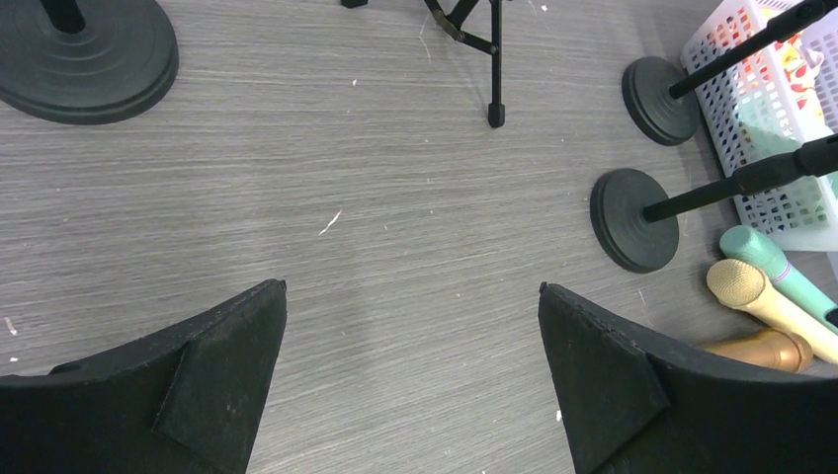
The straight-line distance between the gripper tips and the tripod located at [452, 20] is 315mm.
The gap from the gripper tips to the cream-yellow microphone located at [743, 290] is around 433mm.
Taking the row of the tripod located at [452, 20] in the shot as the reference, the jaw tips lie below it.
